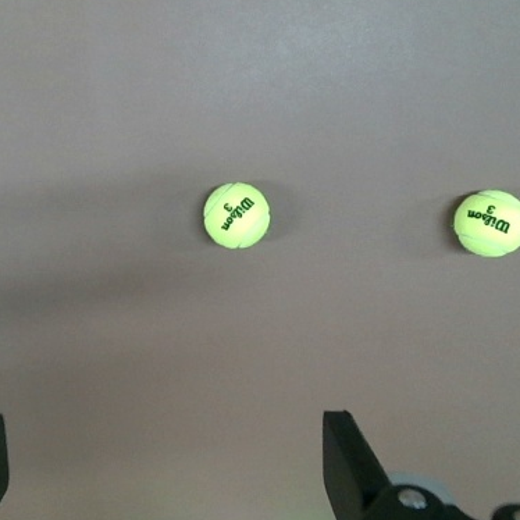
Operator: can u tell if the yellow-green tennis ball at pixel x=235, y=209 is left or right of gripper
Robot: right
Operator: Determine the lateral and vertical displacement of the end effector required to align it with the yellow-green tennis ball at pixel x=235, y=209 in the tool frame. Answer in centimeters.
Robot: 4.9 cm to the right; 3.3 cm up
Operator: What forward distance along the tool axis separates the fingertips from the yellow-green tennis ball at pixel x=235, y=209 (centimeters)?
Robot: 37.3 cm
